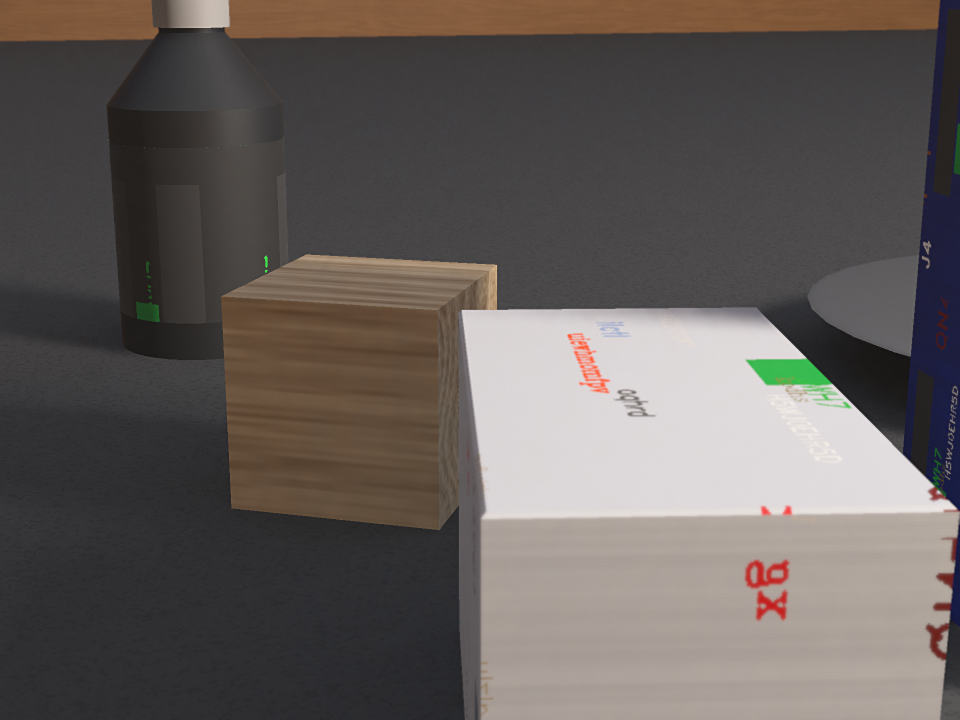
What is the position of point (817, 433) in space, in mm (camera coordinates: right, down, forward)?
(55, 12, 231)

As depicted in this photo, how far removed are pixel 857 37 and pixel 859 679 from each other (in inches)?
129.45

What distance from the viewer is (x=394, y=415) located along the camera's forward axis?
39.1 centimetres

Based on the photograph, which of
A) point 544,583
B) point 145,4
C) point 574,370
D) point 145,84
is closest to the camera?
point 544,583

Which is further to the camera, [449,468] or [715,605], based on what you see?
[449,468]

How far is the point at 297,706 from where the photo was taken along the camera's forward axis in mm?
301

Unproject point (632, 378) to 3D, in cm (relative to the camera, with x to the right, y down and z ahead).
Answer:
(2.8, 0.3, 26.3)

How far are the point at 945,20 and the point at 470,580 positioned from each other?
0.591 ft

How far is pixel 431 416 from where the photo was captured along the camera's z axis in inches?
15.26

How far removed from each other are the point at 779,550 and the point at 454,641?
0.14 metres

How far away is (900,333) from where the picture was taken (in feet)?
1.88

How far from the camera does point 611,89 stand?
185.8 cm

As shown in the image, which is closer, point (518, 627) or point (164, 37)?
point (518, 627)

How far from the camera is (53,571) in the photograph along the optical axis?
36.9 centimetres

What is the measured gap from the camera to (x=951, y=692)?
307 mm

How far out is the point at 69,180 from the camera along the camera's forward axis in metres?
1.05

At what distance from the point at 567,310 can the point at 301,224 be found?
0.58m
